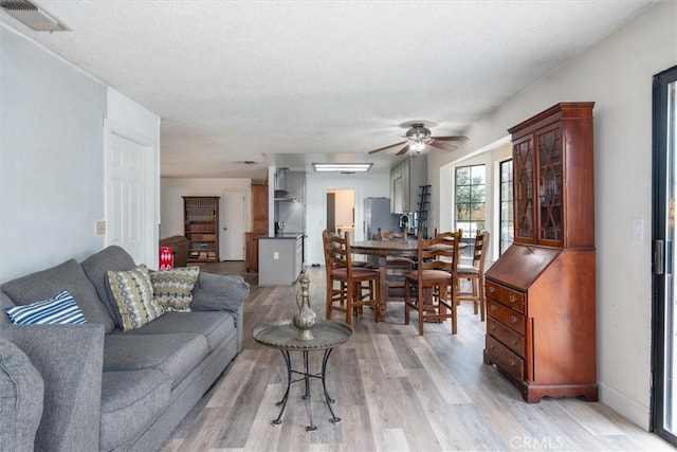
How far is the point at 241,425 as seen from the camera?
2205 millimetres

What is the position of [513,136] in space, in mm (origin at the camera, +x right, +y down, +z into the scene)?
(1385, -711, 3070)

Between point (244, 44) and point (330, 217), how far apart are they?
826 centimetres

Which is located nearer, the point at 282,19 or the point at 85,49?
the point at 282,19

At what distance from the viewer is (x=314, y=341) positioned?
2.21 meters

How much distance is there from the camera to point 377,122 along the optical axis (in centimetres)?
448

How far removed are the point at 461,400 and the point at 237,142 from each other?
4.53 meters

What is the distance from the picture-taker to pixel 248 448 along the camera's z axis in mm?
1978

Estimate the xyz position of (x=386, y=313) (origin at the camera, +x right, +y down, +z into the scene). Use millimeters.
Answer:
(601, 1096, 4844)

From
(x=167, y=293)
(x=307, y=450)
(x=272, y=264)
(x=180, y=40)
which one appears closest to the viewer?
(x=307, y=450)

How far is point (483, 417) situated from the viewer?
7.54 ft

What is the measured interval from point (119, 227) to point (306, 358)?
2.40 meters

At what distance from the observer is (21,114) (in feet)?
7.79

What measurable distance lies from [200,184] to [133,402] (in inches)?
371

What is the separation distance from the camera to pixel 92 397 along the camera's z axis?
1485 mm

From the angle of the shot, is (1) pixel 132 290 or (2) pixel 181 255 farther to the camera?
(2) pixel 181 255

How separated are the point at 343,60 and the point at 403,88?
30.4 inches

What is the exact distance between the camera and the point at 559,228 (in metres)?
2.52

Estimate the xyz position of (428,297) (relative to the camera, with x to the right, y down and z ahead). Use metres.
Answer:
(1.06, 0.85, 4.57)

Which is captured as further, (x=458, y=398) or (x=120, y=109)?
(x=120, y=109)

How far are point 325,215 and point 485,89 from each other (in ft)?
21.0

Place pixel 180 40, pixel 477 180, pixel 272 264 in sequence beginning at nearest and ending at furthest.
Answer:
pixel 180 40 → pixel 477 180 → pixel 272 264

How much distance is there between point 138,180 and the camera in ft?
13.2
